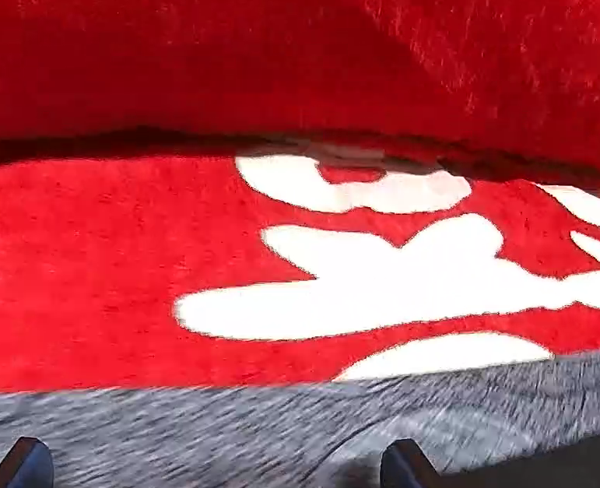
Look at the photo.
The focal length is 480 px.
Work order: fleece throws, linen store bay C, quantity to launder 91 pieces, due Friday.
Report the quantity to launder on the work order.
91 pieces
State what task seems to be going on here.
A piece of soft fabric seems to be getting handled, perhaps folded or spread out, though the exact task isn't clear.
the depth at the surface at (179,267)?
Roughly 7.3 inches from the viewpoint.
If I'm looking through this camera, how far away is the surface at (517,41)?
About 8.0 inches.
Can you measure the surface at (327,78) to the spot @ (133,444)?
roughly 6.7 inches
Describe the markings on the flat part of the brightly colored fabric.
It has bold, rounded white shapes on a red background.
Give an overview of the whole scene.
A plush red fabric with white shapes lies across the view, with another red section raised or folded over at the top. Below it is a grey, streaky textured surface. Two dark tips, likely the gripper's, show at the bottom edge.
